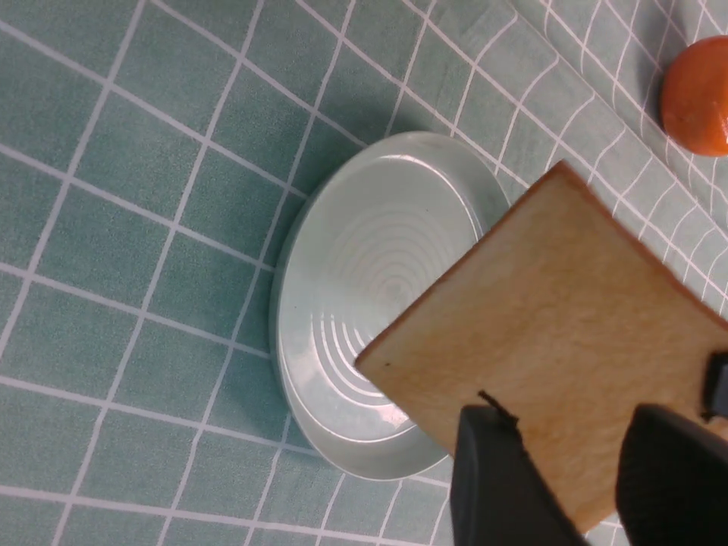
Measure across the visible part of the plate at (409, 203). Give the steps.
Actual size ~ 17.1 cm
Edge pixels: (335, 465), (419, 132)
Size in pixels = sqrt((419 - 335)**2 + (465 - 132)**2) = 343 px
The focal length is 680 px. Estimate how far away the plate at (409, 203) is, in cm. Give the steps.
Distance = focal length * actual size / size in pixels = 680 * 17.1 / 343 = 33.9 cm
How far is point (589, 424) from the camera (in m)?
0.263
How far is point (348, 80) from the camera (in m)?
0.338
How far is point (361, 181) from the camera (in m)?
0.335
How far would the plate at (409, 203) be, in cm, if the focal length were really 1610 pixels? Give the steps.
Distance = focal length * actual size / size in pixels = 1610 * 17.1 / 343 = 80.3 cm
